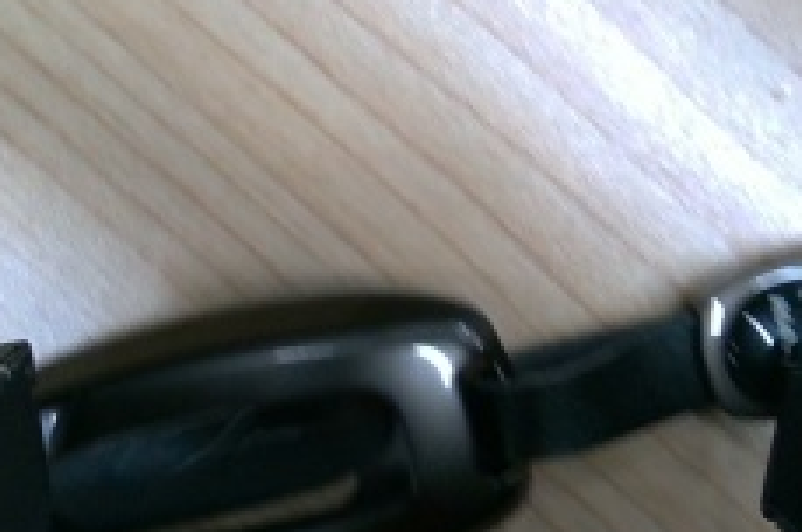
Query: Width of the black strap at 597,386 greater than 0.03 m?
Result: No
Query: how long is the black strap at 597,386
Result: It comes to about 0.03 m.
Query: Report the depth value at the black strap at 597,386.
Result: 0.10 m.
